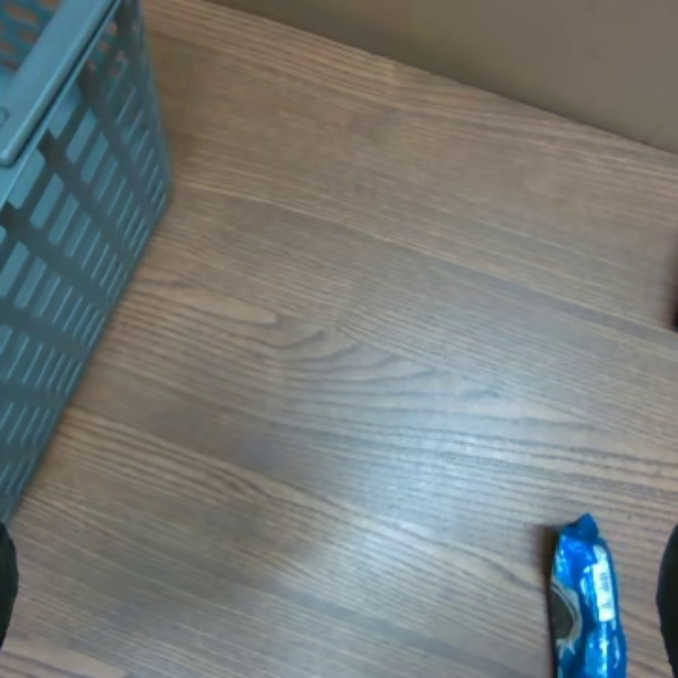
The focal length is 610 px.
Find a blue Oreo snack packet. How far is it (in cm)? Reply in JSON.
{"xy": [586, 624], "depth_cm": 42.7}
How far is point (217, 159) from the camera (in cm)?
51.5
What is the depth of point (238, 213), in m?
0.506
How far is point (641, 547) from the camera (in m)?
0.466
